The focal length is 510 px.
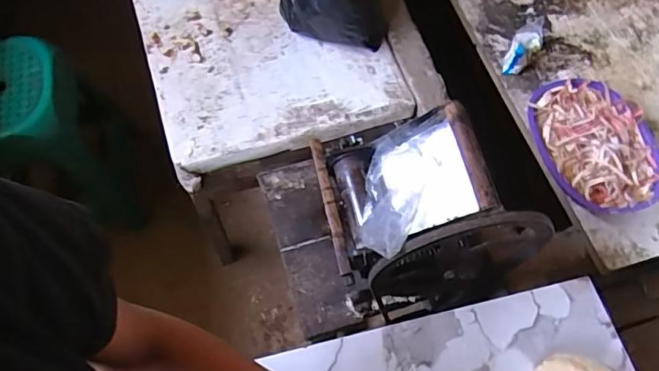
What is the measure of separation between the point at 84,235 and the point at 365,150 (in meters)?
0.457

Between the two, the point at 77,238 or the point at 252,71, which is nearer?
the point at 77,238

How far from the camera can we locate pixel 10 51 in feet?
3.972

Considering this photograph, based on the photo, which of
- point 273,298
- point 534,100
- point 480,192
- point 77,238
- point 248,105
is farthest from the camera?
point 273,298

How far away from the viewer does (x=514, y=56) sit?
110.2 centimetres

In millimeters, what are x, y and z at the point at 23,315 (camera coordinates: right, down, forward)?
(-157, 67, 260)

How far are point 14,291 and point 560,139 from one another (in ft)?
3.087

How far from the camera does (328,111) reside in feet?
3.607

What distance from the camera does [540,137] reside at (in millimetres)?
984

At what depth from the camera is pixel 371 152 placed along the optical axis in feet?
2.459

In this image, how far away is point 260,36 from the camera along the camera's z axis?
1.177 meters

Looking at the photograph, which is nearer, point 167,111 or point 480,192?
point 480,192

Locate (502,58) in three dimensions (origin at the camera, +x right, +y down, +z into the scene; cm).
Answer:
(37.9, -27.4, 113.7)

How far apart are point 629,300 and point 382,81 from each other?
702 millimetres

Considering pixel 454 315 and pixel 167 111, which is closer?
pixel 454 315

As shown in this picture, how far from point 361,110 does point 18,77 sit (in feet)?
2.565

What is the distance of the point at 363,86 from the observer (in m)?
1.140

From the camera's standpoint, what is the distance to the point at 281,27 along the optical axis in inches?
46.70

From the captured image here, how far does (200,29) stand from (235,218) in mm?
612

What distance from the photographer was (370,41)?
1164 millimetres

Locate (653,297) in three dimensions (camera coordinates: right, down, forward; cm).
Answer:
(66.9, 23.2, 102.0)

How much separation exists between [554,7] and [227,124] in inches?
31.44

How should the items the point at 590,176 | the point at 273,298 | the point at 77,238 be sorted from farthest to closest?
the point at 273,298, the point at 590,176, the point at 77,238
